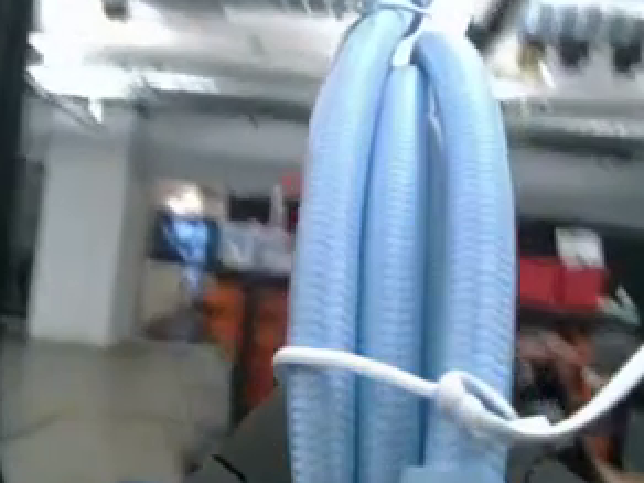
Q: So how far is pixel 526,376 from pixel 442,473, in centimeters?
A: About 211.8 cm apart.
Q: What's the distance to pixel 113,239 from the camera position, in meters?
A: That's 5.057 m.
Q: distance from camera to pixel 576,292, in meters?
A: Roughly 2.068 m from the viewpoint.
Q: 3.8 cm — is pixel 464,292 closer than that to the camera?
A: No
